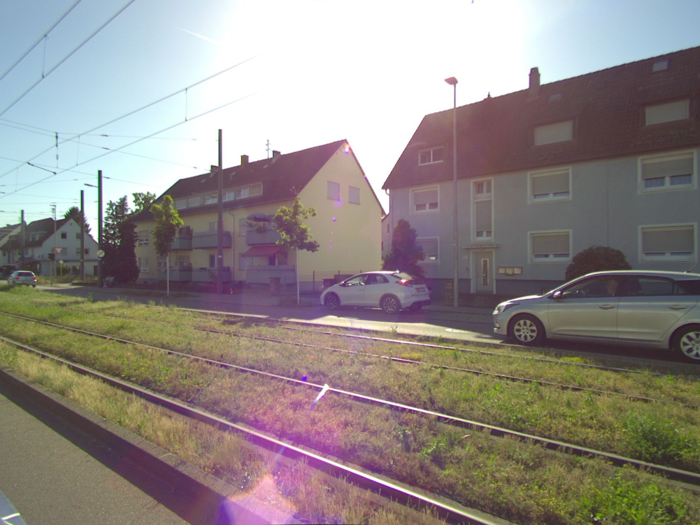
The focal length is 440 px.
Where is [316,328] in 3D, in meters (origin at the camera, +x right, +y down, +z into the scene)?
(-0.96, 1.78, 12.01)

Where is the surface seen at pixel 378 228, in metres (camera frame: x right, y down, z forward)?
(2.48, -2.96, 39.65)

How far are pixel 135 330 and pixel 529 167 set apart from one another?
18555 millimetres

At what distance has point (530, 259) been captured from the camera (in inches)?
845

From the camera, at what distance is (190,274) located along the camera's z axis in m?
39.1

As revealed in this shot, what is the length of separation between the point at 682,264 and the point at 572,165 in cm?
570

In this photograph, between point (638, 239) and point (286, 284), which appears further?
point (286, 284)

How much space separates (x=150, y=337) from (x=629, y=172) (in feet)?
64.0

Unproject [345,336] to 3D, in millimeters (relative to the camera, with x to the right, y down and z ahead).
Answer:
(-118, 1654, 10086)

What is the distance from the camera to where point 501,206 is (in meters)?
22.3

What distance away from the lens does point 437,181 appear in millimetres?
24156

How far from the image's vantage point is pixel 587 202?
2004cm

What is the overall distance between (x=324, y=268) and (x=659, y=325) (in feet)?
88.9

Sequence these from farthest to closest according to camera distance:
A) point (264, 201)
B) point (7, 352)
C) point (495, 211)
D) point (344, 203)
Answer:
point (344, 203) > point (264, 201) > point (495, 211) > point (7, 352)

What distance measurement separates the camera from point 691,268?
58.6 feet

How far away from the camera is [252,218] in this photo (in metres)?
34.3

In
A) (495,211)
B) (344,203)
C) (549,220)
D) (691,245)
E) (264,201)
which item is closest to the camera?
(691,245)

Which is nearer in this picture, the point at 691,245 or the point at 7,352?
the point at 7,352

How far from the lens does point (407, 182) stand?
1011 inches

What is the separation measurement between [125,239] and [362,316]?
33.0 meters

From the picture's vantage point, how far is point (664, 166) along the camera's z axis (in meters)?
18.7

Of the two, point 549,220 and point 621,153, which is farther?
point 549,220

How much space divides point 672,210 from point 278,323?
53.3 feet
